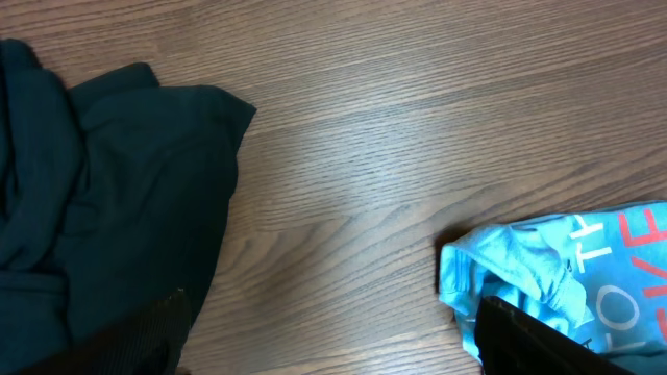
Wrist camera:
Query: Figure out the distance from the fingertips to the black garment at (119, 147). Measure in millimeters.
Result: Around 266 mm
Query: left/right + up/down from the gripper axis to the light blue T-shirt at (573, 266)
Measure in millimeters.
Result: Right 214 mm; down 122 mm
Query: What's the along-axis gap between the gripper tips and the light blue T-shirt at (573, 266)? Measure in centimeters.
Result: Around 16.8 cm
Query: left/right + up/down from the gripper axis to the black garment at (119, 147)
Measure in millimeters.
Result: Left 179 mm; down 21 mm
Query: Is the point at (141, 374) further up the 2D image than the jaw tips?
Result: No
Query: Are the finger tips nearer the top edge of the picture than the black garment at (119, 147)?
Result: No
